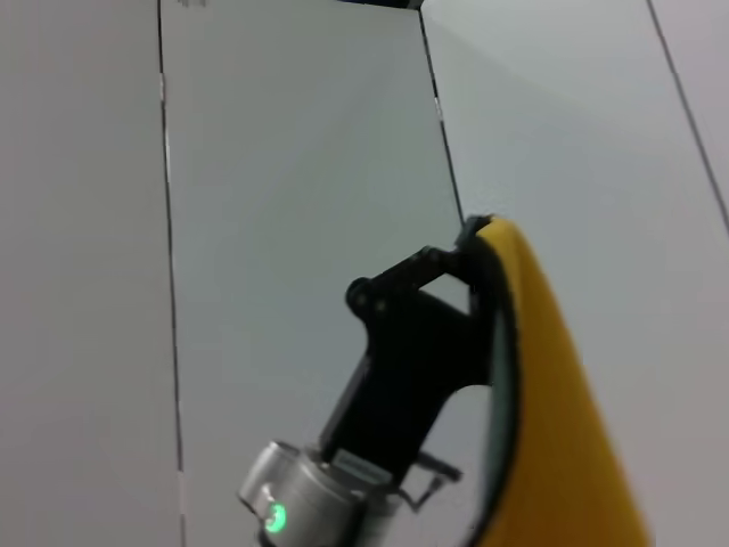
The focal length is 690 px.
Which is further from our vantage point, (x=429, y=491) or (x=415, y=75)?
(x=415, y=75)

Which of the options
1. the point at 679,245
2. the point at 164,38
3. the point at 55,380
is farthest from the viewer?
the point at 164,38

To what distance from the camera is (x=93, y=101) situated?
0.87 metres

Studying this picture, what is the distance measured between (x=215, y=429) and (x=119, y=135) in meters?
0.38

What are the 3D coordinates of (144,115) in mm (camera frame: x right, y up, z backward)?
(-289, 202, -881)

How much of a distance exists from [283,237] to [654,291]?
0.45 meters

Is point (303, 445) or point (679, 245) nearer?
point (679, 245)

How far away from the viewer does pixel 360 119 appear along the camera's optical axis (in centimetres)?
96.5

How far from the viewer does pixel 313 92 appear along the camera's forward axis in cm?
95.9

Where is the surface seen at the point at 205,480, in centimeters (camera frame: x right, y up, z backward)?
(-18.0, -22.2, -75.1)

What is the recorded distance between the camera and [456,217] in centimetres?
95.4

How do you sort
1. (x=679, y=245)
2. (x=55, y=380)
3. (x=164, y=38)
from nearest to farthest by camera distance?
(x=679, y=245)
(x=55, y=380)
(x=164, y=38)

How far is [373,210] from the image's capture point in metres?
0.92

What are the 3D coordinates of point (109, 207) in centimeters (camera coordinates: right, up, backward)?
(-31.3, 8.0, -82.9)

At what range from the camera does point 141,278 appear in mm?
811

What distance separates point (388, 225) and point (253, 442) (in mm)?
333

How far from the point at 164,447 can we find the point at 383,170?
0.45m

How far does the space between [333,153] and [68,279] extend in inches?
14.49

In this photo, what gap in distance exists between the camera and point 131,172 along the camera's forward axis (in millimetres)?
851

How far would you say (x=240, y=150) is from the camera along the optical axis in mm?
901

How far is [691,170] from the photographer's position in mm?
583

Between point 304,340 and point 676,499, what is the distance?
43.3 centimetres

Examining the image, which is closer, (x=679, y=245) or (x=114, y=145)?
(x=679, y=245)
